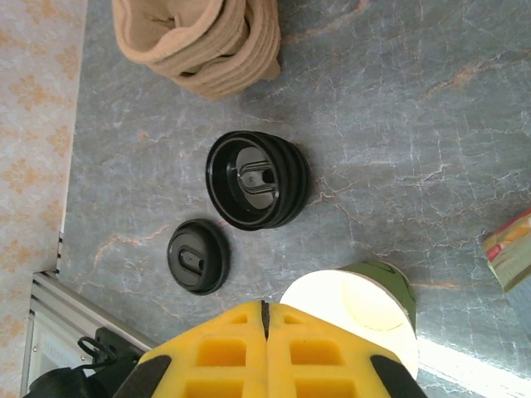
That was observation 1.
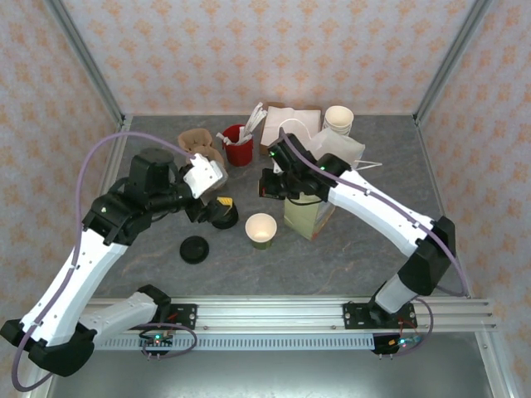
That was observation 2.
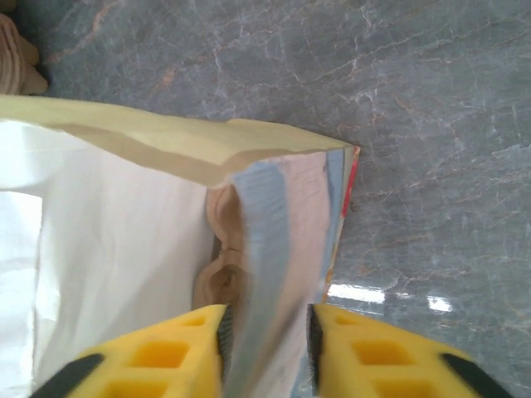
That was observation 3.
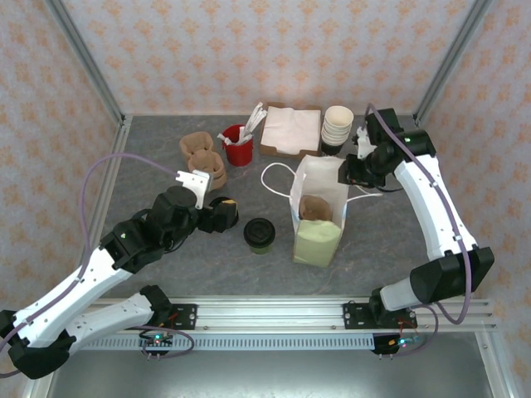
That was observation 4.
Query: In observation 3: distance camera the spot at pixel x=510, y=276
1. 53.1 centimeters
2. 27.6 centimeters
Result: 2
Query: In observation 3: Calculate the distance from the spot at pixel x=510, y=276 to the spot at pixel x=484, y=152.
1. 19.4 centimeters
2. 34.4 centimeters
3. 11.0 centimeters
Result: 3
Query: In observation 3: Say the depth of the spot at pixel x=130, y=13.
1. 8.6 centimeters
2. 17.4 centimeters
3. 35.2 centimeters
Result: 3
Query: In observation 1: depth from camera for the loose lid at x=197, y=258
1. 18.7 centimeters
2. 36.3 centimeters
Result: 2
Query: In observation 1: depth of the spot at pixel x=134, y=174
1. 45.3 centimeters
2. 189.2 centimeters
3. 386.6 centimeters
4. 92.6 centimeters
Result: 1
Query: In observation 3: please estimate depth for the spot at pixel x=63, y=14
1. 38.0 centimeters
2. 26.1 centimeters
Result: 1
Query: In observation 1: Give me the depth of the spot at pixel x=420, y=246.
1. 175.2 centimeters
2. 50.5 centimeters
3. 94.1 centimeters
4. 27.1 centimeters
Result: 4
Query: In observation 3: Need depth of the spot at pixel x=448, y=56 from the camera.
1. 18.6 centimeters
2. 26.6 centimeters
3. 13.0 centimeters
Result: 2
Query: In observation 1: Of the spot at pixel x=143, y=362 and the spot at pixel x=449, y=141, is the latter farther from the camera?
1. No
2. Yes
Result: 2
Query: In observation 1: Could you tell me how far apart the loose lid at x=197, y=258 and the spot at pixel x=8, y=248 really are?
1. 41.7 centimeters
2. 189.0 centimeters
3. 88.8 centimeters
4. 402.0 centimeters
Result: 1
